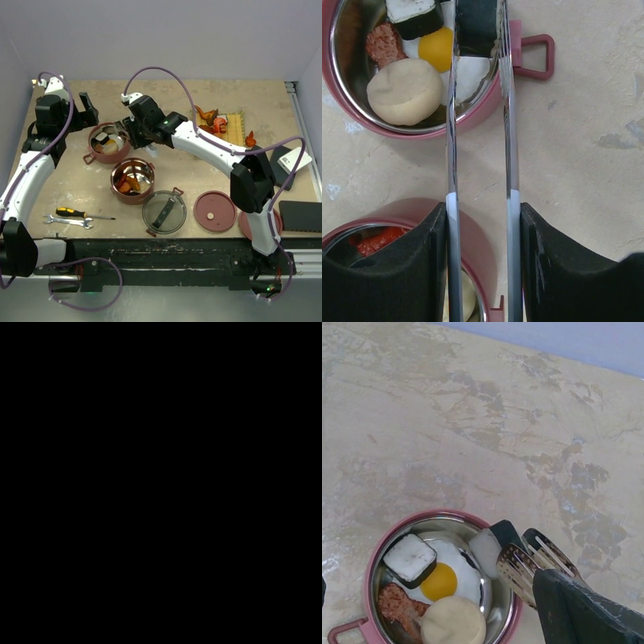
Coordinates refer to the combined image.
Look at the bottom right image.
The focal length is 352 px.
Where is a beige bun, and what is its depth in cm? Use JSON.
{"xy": [453, 627], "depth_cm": 30.4}
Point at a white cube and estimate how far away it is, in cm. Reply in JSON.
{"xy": [410, 556], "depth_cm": 33.5}
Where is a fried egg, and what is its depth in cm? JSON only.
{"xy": [445, 576], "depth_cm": 35.6}
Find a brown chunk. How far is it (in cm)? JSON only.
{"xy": [395, 604], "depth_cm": 33.2}
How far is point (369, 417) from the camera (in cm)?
40.5
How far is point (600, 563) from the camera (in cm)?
43.6
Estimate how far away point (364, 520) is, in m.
0.37
